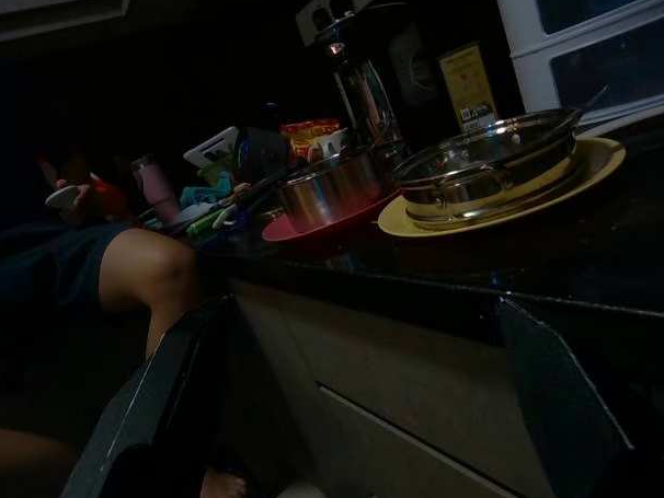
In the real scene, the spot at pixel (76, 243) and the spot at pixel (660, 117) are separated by 0.931 m, point to point.
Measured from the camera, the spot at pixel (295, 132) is 1.095 m away.
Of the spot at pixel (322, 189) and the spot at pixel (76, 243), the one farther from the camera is the spot at pixel (76, 243).
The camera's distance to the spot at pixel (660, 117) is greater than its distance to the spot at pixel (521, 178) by 0.098 m.
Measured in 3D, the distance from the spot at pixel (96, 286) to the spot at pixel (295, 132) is 0.568 m.
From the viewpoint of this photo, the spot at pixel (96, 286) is 0.836 m away.
